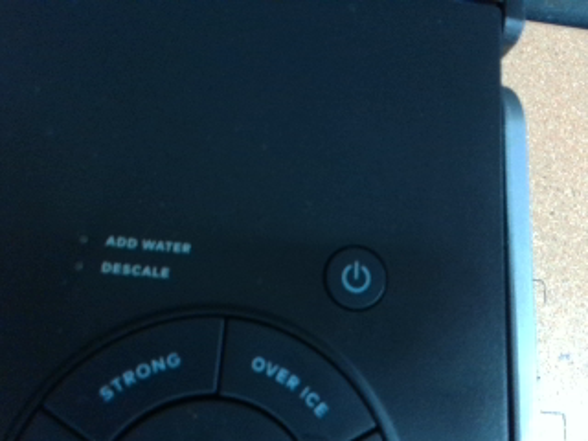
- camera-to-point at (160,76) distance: 11.0cm.
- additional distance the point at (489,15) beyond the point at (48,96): 2.0cm.
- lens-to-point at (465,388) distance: 10.5cm.
